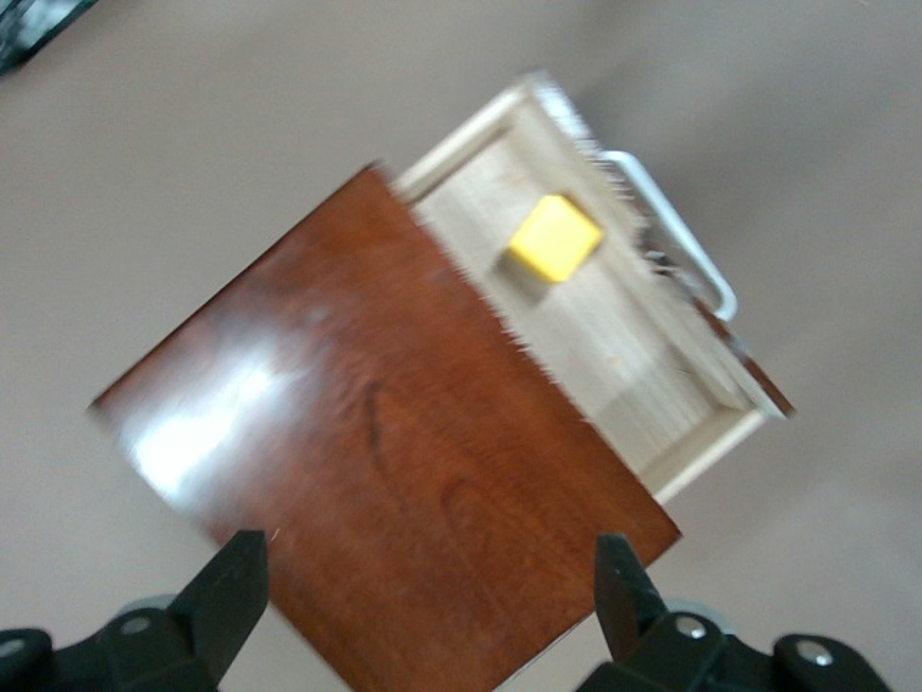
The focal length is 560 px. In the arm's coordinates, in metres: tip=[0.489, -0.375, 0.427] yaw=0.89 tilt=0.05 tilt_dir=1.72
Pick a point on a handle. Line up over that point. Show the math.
Handle: pixel (722, 294)
Going straight down, the gripper lands at: (440, 426)
Error right in the picture: about 0.228 m
Error up in the picture: about 0.089 m
Picture right, in the arm's axes = (cos(yaw), sin(yaw)) = (cos(0.89), sin(0.89)) = (0.629, 0.777)
Picture up, in the arm's axes = (-sin(yaw), cos(yaw)) = (-0.777, 0.629)
Move = error right * picture right + error up * picture up = 0.228 * (0.629, 0.777) + 0.089 * (-0.777, 0.629) = (0.074, 0.233) m
Goal = tip + move = (0.489, -0.375) + (0.074, 0.233) = (0.563, -0.142) m
Length of the move = sqrt(0.074^2 + 0.233^2) = 0.244 m
Lined up to begin with (within 0.02 m)? 0.244 >= 0.02, so no
